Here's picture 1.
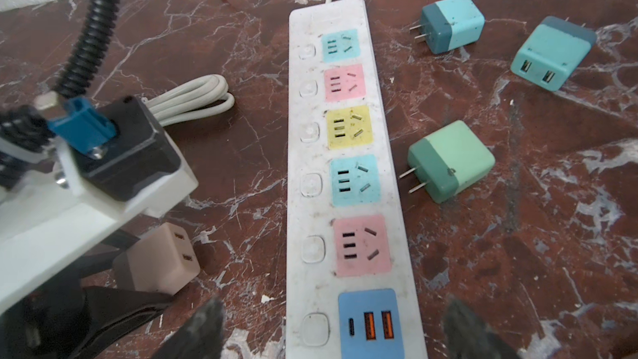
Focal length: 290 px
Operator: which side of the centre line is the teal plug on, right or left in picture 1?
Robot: right
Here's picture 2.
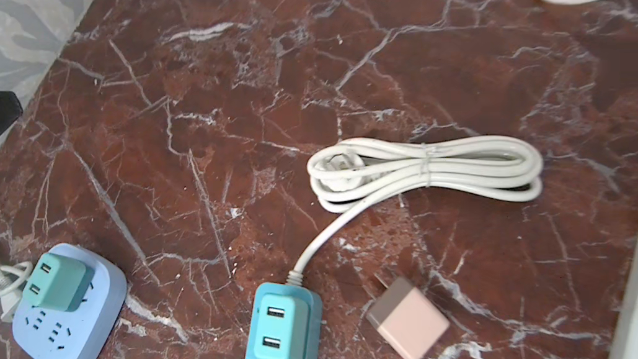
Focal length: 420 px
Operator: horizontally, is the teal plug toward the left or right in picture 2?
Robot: left
